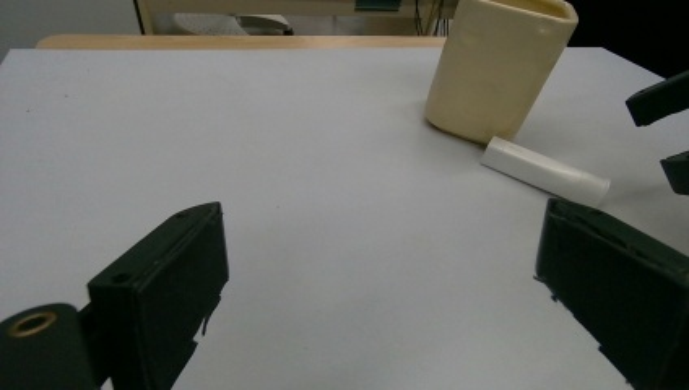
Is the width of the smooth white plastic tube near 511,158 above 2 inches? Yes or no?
No

